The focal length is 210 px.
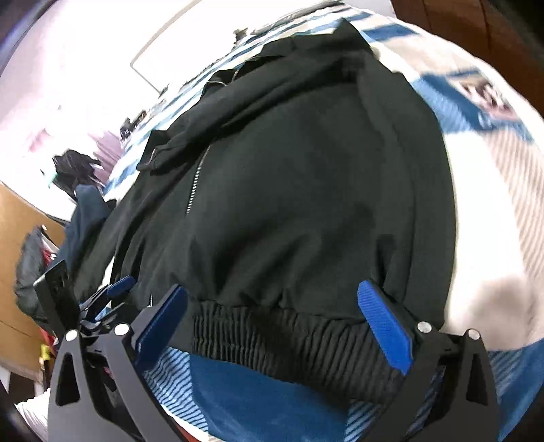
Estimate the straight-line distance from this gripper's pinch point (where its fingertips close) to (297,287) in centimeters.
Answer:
1.5

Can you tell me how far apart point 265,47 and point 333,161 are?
1.382 ft

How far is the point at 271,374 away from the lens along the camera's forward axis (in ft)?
0.378

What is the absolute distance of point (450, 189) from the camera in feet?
0.295

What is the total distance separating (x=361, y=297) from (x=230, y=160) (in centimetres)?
17.0

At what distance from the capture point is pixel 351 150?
0.146 meters

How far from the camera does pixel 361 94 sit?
167 mm

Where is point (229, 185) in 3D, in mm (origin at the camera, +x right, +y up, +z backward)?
(-39, 34, -177)

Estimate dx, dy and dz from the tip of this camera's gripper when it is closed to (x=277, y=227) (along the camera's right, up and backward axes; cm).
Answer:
(0.1, 3.4, -1.5)

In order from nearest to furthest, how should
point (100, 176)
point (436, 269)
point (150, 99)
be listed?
point (436, 269), point (150, 99), point (100, 176)

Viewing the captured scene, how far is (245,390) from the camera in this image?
12.0cm

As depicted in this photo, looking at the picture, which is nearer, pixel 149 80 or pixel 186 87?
pixel 186 87

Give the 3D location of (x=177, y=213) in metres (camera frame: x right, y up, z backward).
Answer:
(-0.133, 0.015, -0.261)

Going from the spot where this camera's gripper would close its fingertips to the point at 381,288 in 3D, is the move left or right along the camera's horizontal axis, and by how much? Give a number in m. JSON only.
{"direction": "right", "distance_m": 0.053}

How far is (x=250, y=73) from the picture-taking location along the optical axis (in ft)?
0.951

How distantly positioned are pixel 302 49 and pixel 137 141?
119.9 cm

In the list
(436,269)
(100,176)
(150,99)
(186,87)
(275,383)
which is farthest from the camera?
(100,176)

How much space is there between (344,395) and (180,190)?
0.312m

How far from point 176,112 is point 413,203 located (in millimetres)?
1024

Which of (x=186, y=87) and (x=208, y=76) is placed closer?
(x=208, y=76)

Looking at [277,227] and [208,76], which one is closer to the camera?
[277,227]

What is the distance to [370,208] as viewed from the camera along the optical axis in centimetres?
12.4

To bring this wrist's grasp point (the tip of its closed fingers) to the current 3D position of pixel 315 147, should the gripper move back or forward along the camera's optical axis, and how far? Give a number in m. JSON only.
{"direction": "forward", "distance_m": 0.034}

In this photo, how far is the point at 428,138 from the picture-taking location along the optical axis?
0.106 metres

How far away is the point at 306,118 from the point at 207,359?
24.6cm

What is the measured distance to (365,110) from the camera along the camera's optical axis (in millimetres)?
157

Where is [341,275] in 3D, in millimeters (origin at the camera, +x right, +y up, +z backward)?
(42, -32, -122)
